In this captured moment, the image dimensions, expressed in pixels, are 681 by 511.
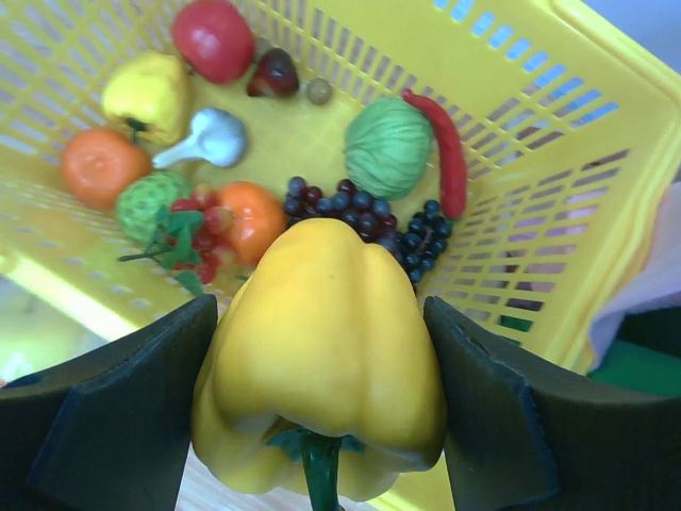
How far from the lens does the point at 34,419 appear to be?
59mm

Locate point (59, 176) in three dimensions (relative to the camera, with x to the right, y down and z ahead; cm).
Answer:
(-26.0, -7.2, 38.3)

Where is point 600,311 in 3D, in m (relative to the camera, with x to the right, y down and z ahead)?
(0.153, 0.034, 0.237)

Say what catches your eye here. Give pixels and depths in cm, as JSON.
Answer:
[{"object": "red tomato", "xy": [214, 36], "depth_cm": 38.8}, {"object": "yellow bell pepper", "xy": [325, 341], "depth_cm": 9.8}, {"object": "red chili", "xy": [447, 149], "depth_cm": 40.7}]

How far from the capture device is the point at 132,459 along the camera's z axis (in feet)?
0.286

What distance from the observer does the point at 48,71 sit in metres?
0.332

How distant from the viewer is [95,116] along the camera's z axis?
406 mm

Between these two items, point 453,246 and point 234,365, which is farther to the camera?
point 453,246

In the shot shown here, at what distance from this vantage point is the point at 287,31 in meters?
0.418

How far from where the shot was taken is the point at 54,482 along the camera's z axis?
0.066m

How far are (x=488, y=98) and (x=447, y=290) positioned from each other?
0.582 ft

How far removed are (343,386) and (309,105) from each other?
1.383 ft

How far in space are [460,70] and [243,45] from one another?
21.3 centimetres

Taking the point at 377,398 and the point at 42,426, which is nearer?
the point at 42,426

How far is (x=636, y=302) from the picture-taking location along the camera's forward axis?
23.1 cm

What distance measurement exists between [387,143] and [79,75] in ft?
0.920

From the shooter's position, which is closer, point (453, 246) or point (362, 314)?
point (362, 314)

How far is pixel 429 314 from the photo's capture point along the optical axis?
0.140 meters
